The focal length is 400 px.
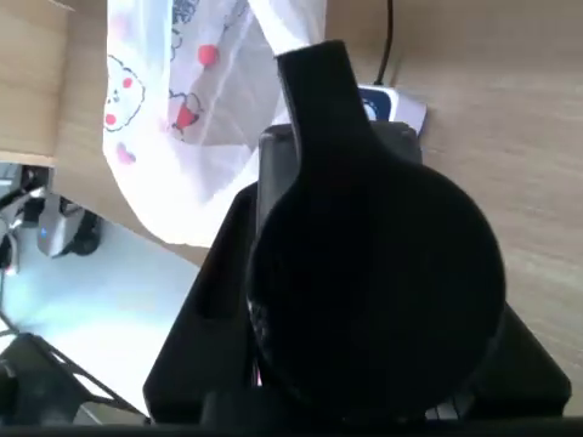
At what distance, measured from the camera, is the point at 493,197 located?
1.034 feet

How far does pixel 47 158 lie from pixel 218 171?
18.77 inches

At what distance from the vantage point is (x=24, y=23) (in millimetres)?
660

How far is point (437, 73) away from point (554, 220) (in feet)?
0.51

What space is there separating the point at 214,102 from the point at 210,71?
4.0cm

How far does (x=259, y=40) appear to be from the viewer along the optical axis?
0.46 meters

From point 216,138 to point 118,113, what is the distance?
11.7 cm

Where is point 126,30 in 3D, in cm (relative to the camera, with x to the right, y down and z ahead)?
(-16.6, -19.0, 39.9)

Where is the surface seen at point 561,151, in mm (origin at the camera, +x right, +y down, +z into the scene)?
(200, -50, 291)

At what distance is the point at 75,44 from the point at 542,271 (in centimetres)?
80.2

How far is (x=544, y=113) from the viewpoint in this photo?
0.30 meters

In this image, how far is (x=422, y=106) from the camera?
0.34m

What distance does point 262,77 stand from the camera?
0.46 metres

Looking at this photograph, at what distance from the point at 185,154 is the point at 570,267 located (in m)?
0.41

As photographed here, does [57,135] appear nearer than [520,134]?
No

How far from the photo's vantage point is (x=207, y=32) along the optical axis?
482mm

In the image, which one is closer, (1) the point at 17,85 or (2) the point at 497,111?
(2) the point at 497,111

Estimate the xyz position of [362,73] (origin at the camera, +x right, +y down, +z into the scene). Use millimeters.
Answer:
(70, -142, 387)

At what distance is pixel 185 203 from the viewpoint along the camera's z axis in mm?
473

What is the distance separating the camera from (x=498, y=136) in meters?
0.32

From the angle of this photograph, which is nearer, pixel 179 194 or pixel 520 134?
pixel 520 134

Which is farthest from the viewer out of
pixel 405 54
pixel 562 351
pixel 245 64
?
pixel 245 64

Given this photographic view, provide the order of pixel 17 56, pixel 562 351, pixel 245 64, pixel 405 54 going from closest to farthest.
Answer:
pixel 562 351
pixel 405 54
pixel 245 64
pixel 17 56
